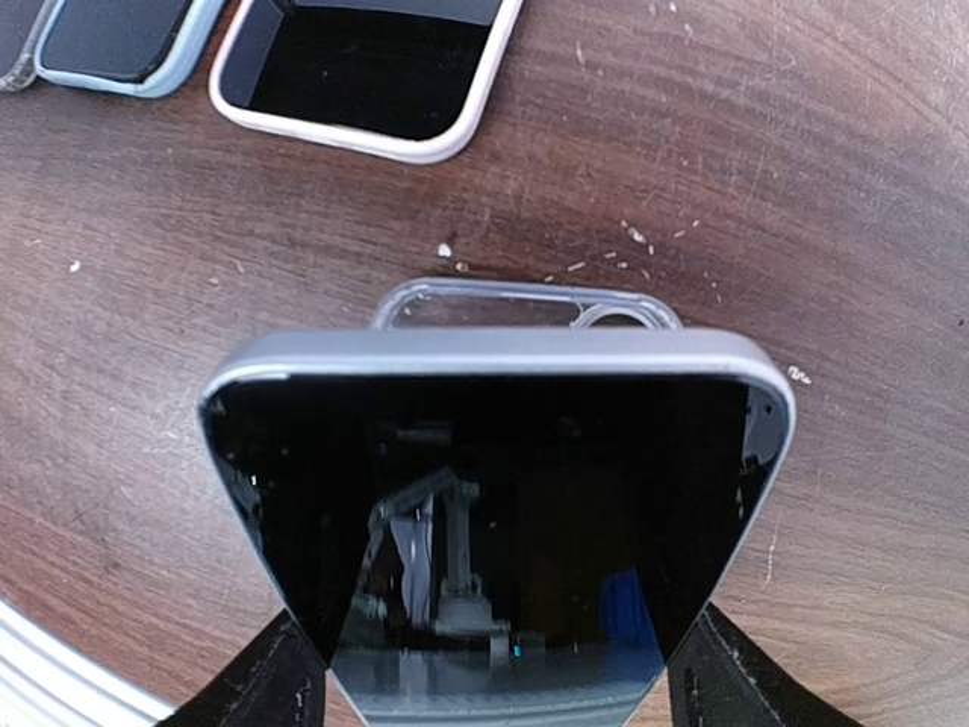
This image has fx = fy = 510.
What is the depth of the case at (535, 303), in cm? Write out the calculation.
Physical size: about 7.2 cm
Edge pixels: (382, 302), (664, 304)
Size in the image = sqrt((664 - 382)^2 + (304 - 302)^2) = 282 px
Depth = focal length * physical size / size in the image = 510 * 7.2 / 282 = 13.0 cm
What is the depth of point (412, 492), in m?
0.068
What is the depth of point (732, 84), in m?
0.121
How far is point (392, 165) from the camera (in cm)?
12.4
